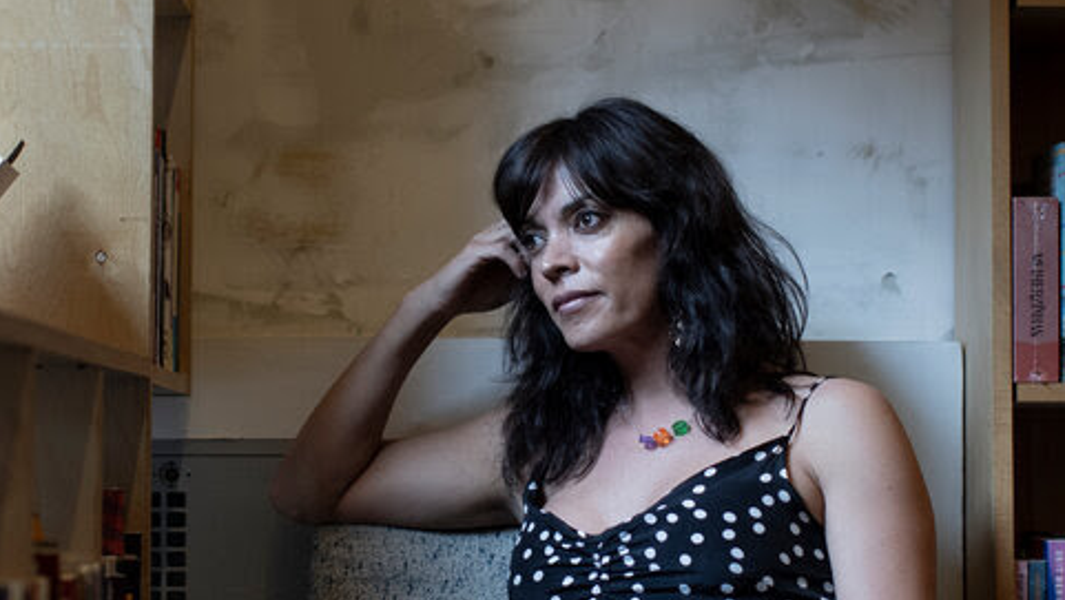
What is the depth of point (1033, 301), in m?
1.876
